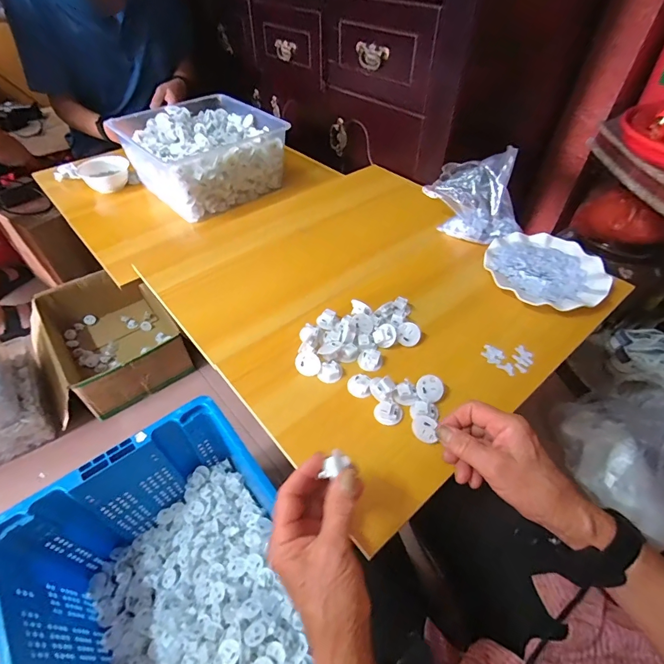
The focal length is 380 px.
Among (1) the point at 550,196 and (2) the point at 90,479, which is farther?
(1) the point at 550,196

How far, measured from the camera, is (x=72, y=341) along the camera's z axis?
1241mm

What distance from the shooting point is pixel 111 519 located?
74.9 centimetres

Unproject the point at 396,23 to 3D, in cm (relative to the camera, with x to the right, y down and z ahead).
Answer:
(12.8, -61.0, 75.1)

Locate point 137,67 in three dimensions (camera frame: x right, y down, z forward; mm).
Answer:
(-591, -803, 1156)

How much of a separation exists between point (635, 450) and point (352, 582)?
923mm

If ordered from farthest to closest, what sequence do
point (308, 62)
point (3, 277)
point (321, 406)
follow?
point (3, 277) > point (308, 62) > point (321, 406)

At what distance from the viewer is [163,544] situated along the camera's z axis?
2.663ft

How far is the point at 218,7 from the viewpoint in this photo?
1.18 metres

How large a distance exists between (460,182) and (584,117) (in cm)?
62.8

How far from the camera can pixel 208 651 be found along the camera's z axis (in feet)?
1.99

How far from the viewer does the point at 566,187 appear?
3.820 ft

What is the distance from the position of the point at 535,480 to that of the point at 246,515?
61.7 cm

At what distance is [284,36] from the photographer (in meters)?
1.00

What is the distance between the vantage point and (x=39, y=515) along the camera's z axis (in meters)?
0.63

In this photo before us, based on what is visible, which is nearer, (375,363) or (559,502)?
(559,502)

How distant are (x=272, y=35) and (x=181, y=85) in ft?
1.02

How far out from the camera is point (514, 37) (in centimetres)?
89.9

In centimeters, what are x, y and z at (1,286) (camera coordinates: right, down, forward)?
(-124.8, -17.4, 143.7)

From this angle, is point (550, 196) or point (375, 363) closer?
point (375, 363)

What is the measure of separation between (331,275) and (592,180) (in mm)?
960

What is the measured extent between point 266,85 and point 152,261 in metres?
0.81

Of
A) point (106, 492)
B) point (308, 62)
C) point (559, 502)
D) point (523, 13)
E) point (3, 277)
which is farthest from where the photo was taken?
point (3, 277)
